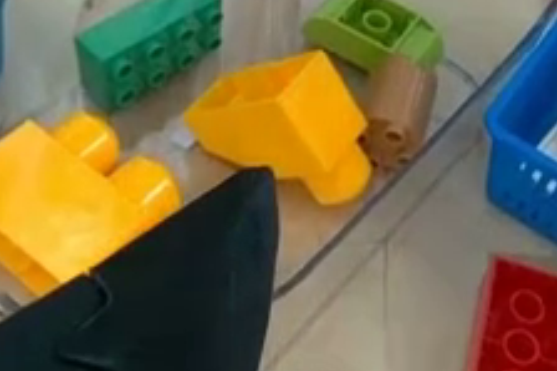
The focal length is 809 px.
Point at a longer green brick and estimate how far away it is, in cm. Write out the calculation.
Pixel: (145, 41)
Edges: (83, 79), (222, 6)
Size in pixels = √((222 − 83)² + (79 − 6)²) = 157 px
Physical size ≈ 6.9 cm
Distance = focal length × physical size ÷ size in pixels = 809 × 6.9 ÷ 157 = 35.6 cm
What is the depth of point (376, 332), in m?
0.307
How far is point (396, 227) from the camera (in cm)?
33.9
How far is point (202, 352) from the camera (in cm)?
7.4
